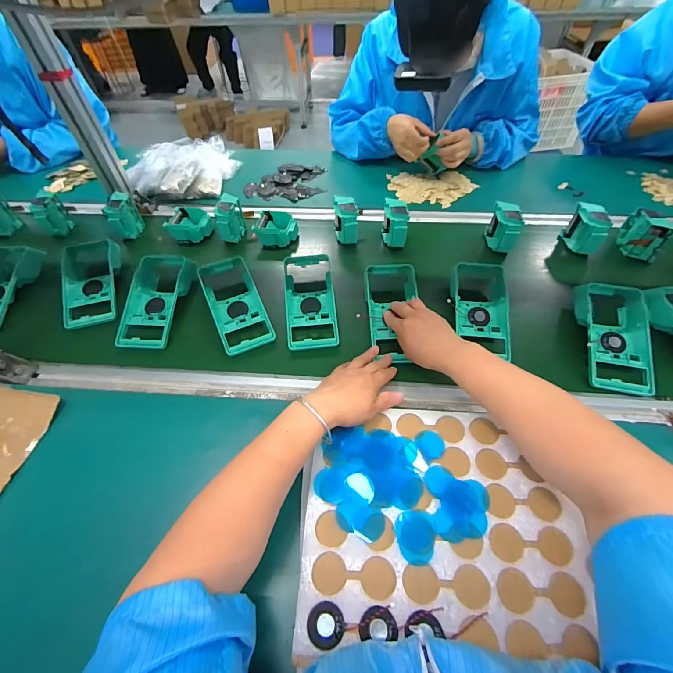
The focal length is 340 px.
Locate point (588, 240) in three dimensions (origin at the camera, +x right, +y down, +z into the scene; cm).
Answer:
(47.3, -18.1, 64.7)

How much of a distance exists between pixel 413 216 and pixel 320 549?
0.680 m

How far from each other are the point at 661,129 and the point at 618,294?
26.45 inches

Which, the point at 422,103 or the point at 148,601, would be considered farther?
the point at 422,103

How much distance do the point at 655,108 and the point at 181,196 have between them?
3.943ft

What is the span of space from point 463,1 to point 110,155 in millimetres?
717

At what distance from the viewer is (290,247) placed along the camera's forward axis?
71.3 cm

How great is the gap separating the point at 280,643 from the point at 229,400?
0.276 meters

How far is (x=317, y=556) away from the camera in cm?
35.0

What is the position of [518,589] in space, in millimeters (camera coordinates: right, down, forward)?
(176, 244, 332)

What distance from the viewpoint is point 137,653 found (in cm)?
22.3

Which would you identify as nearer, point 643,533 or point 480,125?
point 643,533

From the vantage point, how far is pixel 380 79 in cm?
84.3

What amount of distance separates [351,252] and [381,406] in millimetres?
386

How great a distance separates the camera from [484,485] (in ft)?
1.265

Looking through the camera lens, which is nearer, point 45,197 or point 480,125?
point 45,197

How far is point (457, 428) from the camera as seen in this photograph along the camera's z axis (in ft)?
1.401

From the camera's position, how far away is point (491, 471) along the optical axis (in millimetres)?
397

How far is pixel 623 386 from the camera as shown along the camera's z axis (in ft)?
1.591

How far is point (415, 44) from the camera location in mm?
611

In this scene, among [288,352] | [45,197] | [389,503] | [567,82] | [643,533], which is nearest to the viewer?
[643,533]

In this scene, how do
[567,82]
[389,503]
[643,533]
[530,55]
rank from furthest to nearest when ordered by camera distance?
[567,82]
[530,55]
[389,503]
[643,533]

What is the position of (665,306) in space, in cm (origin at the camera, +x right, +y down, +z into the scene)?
(50.9, -4.6, 53.3)
